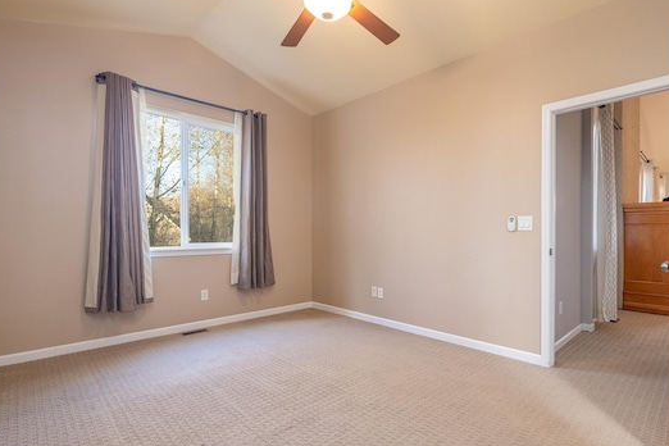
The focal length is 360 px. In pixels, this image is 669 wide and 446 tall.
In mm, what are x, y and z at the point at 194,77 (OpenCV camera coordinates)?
(-1571, -1635, 4203)

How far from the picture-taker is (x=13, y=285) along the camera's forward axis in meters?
3.12

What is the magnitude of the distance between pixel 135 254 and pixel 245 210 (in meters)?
1.30

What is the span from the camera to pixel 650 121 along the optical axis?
683cm

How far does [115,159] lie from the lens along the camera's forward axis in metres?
3.52

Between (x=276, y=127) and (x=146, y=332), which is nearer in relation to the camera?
(x=146, y=332)

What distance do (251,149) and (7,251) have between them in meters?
2.49

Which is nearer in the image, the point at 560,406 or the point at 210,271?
the point at 560,406

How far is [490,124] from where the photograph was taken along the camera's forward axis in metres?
3.17

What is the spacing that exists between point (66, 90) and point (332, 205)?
2.97 metres

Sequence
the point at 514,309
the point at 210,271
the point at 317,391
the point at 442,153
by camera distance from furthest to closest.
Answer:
the point at 210,271 → the point at 442,153 → the point at 514,309 → the point at 317,391

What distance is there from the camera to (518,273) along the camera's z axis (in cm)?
295

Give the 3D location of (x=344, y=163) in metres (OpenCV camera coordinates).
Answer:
(0.14, -0.78, 4.71)

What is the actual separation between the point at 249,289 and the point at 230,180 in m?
1.38

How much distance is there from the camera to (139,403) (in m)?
2.35

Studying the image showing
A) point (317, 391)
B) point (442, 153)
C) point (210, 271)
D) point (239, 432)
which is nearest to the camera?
point (239, 432)

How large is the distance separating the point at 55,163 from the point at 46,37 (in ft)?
3.57

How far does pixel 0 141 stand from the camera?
10.2ft

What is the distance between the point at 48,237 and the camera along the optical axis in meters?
3.29

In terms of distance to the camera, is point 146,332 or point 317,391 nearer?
point 317,391

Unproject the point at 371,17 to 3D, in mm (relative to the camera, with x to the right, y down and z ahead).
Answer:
(243, -1316, 2335)

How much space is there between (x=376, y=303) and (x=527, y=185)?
85.1 inches

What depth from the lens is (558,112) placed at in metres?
2.77
